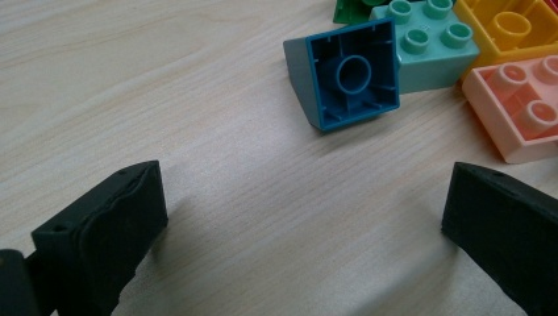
(1) Give the depth of the mint brick located at (428, 44) relative to the camera. Use cm. Tell me briefly.
Solution: Maybe 10.1 centimeters.
(2) Which is at less depth: the spot at pixel (478, 212) or the spot at pixel (92, 181)? Answer in a sentence.
Solution: Pretty sure it's the spot at pixel (478, 212).
(3) closer to camera: the spot at pixel (158, 153) or the spot at pixel (153, 290)? Tell me briefly.
Solution: The spot at pixel (153, 290).
(4) Could you tell me how far apart the mint brick located at (428, 44) and the spot at pixel (153, 290) really are, in cm? Answer in a sentence.
Solution: My estimate is 12.3 centimeters.
(5) Say how far the spot at pixel (478, 212) is from the dark blue brick located at (353, 75). Use cm. Tell me briefly.
Solution: Close to 5.9 centimeters.
